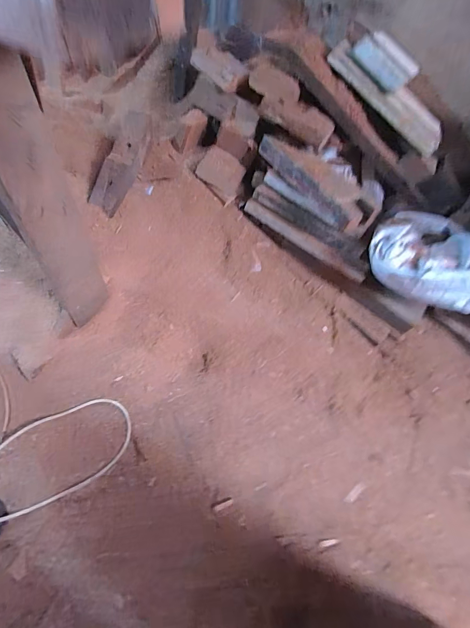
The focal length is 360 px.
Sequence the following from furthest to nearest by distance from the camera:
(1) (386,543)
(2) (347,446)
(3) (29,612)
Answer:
(2) (347,446) → (1) (386,543) → (3) (29,612)

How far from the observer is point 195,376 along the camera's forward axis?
3.205 feet

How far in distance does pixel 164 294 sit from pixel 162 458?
399mm

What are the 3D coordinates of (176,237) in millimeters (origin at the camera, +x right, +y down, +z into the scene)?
(-177, -236, 1022)

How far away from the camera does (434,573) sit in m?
0.837

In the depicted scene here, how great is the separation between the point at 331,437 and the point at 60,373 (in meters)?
0.690

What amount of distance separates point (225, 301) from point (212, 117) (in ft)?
1.757

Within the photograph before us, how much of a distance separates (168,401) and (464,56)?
1079mm

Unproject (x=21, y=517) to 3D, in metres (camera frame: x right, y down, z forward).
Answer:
(-0.458, 0.417, 0.797)

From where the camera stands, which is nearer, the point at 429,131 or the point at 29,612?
the point at 29,612

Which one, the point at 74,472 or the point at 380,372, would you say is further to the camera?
the point at 380,372

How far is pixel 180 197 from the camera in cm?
104.1

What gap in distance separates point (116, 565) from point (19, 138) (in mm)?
830

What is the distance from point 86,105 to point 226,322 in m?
0.915

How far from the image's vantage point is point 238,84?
3.004 ft

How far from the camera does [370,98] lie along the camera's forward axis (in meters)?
0.854

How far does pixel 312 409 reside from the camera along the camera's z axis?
98.0 centimetres

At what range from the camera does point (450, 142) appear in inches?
36.42

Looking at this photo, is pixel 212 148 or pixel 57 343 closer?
pixel 57 343

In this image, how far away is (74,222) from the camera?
92.0cm

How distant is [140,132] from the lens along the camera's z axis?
38.98 inches

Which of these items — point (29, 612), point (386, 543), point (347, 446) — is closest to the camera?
point (29, 612)

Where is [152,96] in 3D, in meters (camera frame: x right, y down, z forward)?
(-0.286, -0.759, 1.113)
